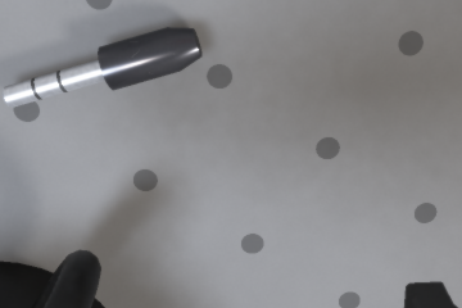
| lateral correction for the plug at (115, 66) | left |
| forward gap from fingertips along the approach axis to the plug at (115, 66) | 6.1 centimeters |
